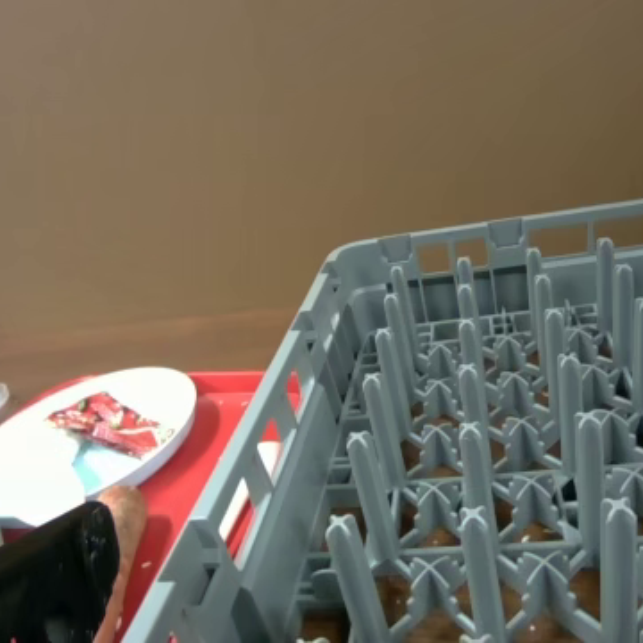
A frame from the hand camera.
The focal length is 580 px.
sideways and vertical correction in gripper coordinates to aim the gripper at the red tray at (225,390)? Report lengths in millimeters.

The sideways and vertical offset from the gripper's axis to the red tray at (225,390) is 150 mm to the left and 198 mm down.

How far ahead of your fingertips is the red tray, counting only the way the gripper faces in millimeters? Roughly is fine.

The red tray: 367 mm.

